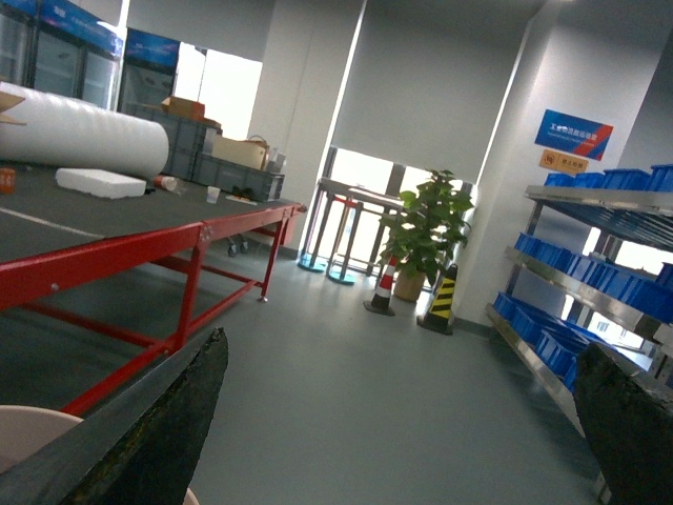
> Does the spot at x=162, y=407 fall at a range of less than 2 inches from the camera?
No
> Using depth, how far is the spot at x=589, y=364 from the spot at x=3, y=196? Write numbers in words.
Seventy-four inches
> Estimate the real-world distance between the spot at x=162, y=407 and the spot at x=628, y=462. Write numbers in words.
Three inches
